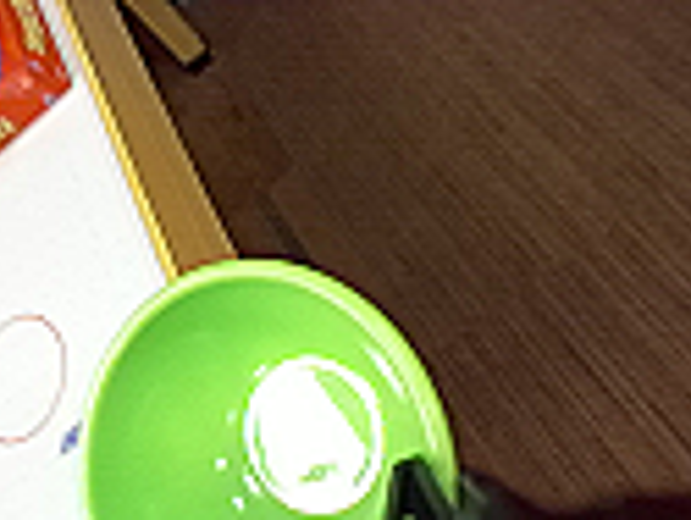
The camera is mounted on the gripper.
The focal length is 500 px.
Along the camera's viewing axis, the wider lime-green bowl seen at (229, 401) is 20.9 cm out.
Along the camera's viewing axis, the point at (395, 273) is 116.7 cm out.
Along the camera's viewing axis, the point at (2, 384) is 48.2 cm out.
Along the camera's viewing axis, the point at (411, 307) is 113.6 cm out.
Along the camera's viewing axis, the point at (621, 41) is 109.3 cm out.
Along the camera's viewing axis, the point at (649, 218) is 100.4 cm out.
